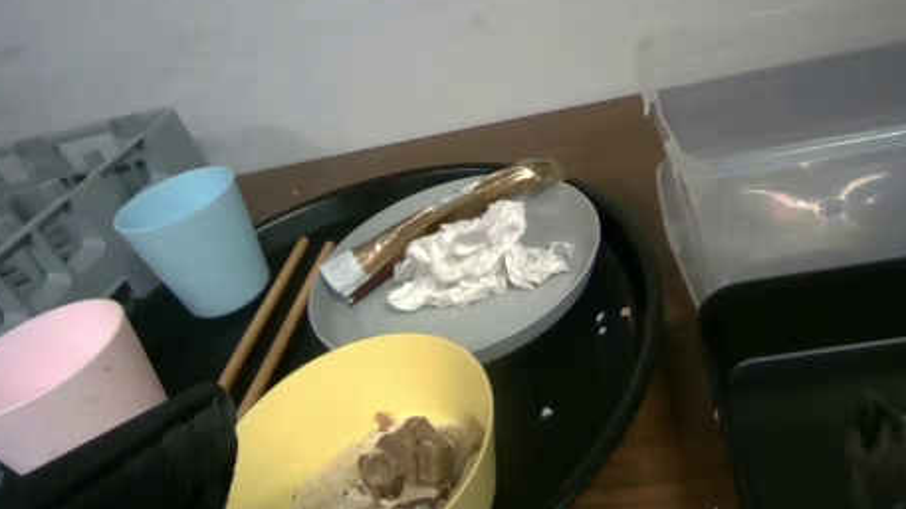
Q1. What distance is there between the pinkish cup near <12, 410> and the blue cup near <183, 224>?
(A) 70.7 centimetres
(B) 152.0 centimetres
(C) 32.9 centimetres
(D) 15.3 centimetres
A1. D

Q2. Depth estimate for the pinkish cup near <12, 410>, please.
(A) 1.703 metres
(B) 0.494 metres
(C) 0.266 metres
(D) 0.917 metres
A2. C

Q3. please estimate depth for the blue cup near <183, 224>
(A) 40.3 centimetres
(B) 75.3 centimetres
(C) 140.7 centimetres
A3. A

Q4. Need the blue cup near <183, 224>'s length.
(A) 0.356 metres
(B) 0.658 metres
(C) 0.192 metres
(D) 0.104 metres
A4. D

